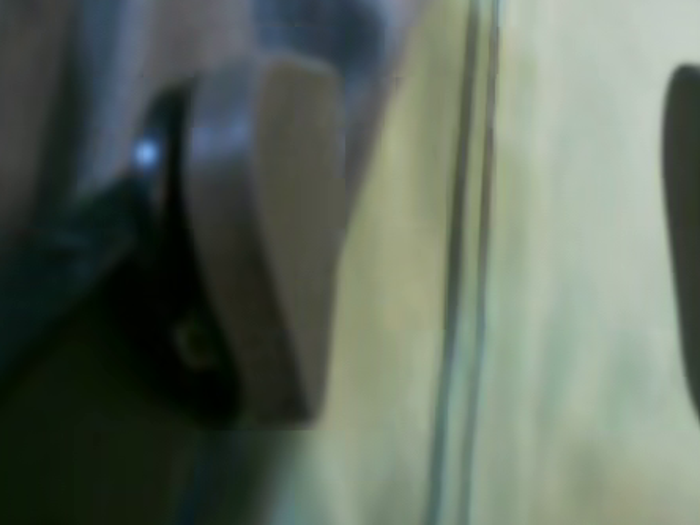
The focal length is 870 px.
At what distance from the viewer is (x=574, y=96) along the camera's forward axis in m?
0.200

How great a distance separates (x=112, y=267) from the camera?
8.2cm

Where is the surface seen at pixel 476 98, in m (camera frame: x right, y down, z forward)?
(0.030, -0.038, 0.198)

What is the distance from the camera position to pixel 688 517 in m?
0.187

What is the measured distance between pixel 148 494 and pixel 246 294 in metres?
0.021

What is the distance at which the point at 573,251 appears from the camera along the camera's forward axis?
0.195m

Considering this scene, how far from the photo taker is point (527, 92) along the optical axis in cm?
20.0

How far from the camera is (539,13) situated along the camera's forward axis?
20.3cm

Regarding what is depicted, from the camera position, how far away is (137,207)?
3.48 inches

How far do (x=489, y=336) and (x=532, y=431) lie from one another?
0.022 metres

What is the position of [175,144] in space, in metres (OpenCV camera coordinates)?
(-0.016, -0.012, 0.088)

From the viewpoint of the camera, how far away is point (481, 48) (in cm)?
20.0

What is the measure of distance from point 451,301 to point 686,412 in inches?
2.37

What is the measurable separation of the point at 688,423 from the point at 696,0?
0.346 ft

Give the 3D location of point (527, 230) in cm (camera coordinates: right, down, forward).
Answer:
(4.1, -0.7, 19.5)

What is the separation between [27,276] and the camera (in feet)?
0.271

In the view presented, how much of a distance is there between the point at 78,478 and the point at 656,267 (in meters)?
0.152

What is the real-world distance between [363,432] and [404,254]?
39 mm
